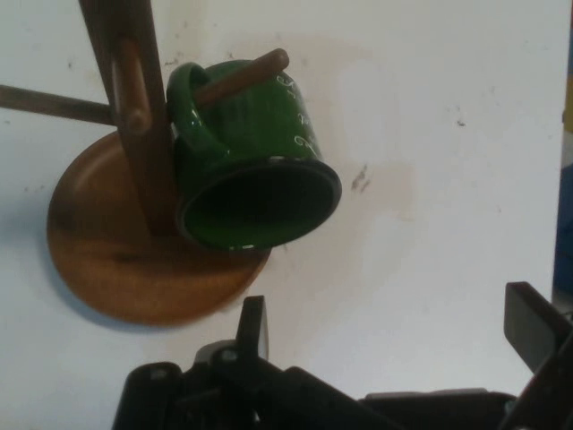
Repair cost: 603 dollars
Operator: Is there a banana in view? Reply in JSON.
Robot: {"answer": "no"}
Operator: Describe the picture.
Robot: A green mug with a dark rim hangs from a peg of a wooden stand on a white surface, with dark gripper fingers at the bottom of the view.
Operator: Report the depth value at the green mug at <252, 165>. A rough figure will do.
Robot: Roughly 26 cm
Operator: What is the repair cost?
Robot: The repair cost is 603 dollars.
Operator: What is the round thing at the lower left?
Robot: It is the round wooden base of a stand.
